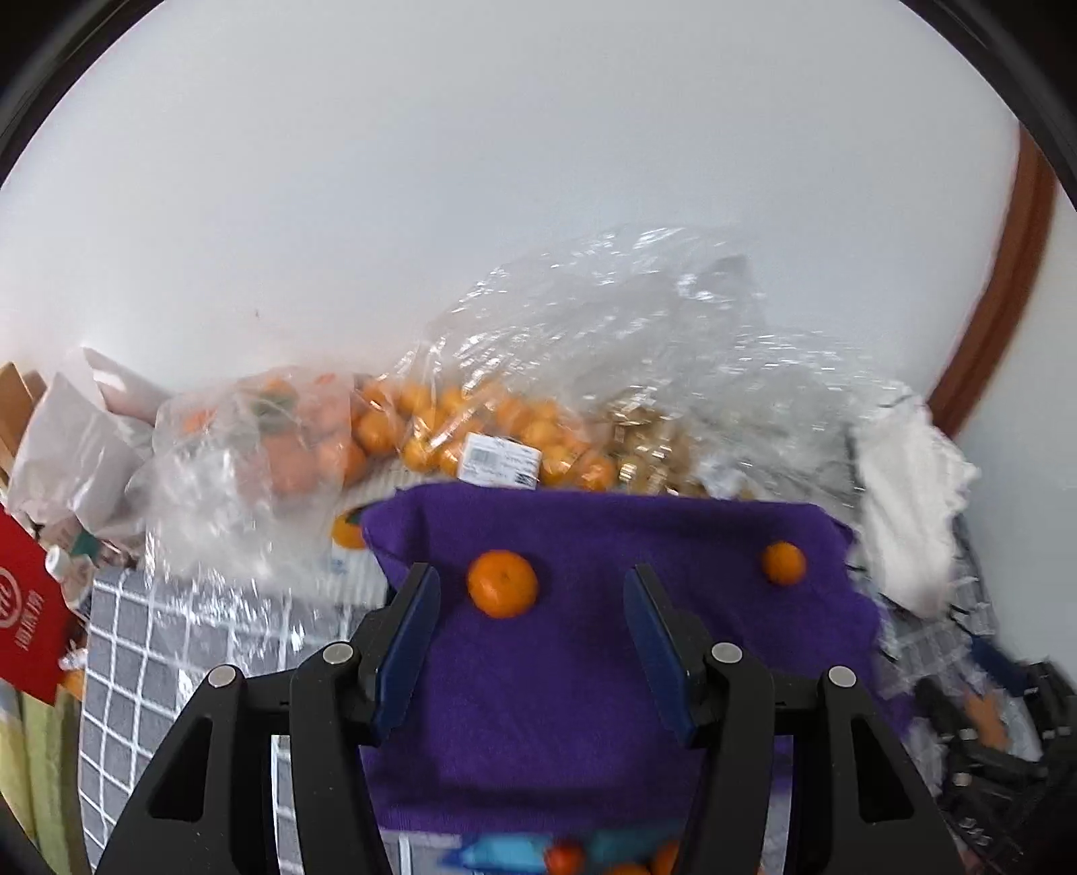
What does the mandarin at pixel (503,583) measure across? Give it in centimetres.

4.2 centimetres.

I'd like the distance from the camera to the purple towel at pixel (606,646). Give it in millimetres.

240 millimetres.

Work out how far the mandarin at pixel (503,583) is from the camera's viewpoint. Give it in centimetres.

23.5 centimetres.

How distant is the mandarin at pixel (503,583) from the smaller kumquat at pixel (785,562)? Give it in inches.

8.2 inches.

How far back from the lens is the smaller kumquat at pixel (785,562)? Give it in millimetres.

262 millimetres.

